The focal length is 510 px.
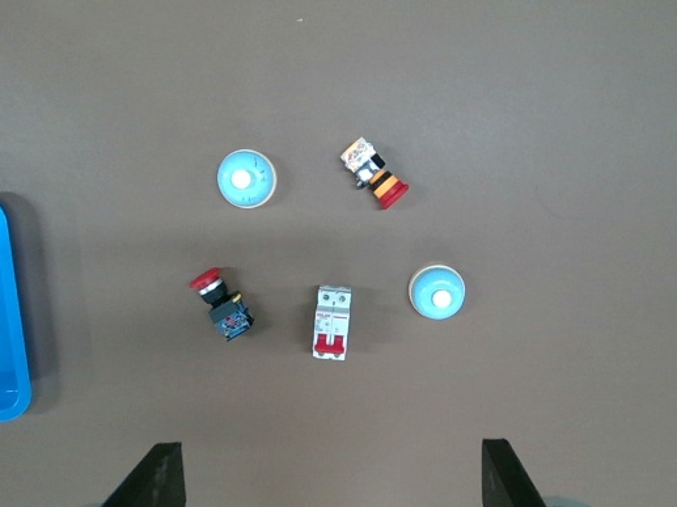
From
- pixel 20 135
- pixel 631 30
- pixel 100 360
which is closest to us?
pixel 631 30

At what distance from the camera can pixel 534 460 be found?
615 millimetres

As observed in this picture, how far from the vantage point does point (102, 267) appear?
0.595 m

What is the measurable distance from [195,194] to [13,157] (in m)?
0.203

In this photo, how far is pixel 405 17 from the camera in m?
0.544

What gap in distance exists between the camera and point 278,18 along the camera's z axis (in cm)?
54.8

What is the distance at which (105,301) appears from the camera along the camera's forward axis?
1.972 ft

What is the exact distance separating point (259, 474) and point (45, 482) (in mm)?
267

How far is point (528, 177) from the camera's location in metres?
0.564

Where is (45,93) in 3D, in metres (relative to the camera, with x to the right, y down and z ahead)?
(-0.318, -0.173, 0.568)

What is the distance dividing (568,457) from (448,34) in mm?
526

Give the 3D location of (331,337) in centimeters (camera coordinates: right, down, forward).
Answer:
(-0.6, 8.8, 53.1)

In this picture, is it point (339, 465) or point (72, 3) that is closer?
point (72, 3)

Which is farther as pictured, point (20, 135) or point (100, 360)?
point (100, 360)

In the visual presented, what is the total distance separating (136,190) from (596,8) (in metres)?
0.542

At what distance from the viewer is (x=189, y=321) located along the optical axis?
1.973 feet

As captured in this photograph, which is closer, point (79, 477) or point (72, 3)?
point (72, 3)

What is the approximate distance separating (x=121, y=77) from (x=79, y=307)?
26.4 centimetres

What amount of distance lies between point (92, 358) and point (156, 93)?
0.317 meters

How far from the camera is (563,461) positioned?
24.19 inches

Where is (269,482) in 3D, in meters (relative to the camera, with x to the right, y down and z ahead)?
(-0.086, 0.287, 0.630)

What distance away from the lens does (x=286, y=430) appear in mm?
619

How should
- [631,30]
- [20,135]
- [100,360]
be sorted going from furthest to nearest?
[100,360]
[20,135]
[631,30]
